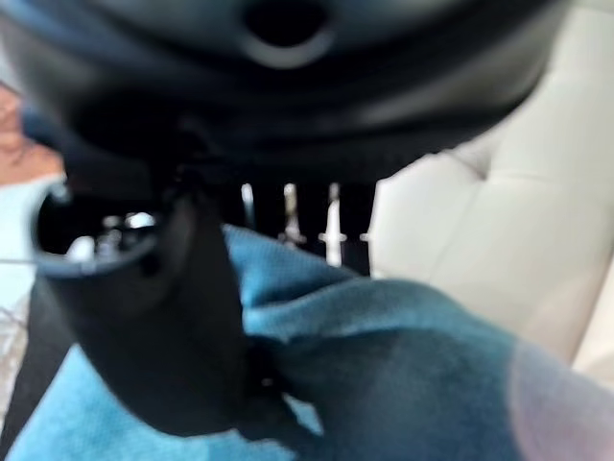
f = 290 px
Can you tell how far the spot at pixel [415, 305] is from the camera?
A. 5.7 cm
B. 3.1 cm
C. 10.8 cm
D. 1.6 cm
C.
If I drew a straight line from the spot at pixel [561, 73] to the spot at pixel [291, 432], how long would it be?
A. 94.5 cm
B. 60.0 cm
B.
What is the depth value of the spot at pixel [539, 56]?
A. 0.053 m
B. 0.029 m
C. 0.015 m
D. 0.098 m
A.
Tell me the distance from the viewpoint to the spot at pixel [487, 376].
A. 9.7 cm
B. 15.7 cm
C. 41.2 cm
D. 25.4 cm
A.
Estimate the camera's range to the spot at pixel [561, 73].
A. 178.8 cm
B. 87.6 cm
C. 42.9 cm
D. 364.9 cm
C.
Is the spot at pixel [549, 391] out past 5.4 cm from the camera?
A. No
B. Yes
B.
